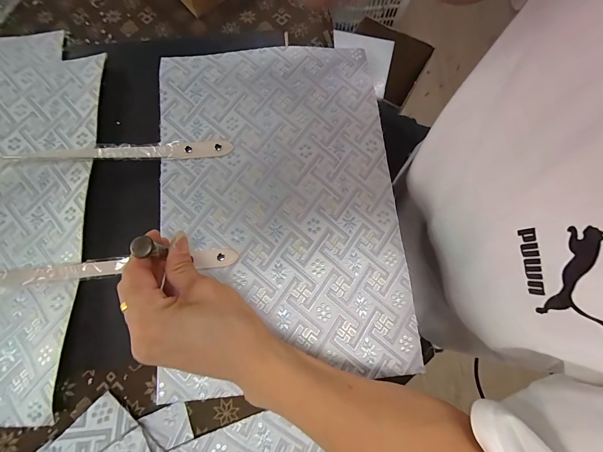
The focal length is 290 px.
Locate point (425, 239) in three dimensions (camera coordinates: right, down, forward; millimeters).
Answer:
(160, 18, 371)

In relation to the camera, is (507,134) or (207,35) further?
(207,35)

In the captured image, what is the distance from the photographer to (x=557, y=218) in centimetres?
16.9

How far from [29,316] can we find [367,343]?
0.345 meters

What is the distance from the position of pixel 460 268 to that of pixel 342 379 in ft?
0.529

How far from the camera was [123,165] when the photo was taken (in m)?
0.329

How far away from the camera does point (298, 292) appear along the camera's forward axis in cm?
30.5

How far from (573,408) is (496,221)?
12.7 centimetres

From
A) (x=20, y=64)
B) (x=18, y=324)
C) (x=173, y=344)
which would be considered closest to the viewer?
(x=173, y=344)

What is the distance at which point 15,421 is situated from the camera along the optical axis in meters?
0.262

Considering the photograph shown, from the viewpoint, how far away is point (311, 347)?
29.2 cm

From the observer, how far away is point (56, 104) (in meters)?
0.350

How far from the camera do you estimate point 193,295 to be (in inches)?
8.81

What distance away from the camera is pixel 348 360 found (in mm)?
295

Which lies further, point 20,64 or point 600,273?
point 20,64

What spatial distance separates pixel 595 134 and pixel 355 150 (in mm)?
226

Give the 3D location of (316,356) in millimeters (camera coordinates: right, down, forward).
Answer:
(15, 131, 289)

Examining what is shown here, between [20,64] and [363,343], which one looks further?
[20,64]

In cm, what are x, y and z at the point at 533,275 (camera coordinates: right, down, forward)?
(14.9, 3.2, 18.4)

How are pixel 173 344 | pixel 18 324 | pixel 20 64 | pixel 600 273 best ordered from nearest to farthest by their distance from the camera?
pixel 600 273 < pixel 173 344 < pixel 18 324 < pixel 20 64

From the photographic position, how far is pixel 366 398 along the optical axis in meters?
0.222

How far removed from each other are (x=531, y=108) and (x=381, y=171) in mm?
167

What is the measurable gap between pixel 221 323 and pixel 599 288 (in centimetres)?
22.6
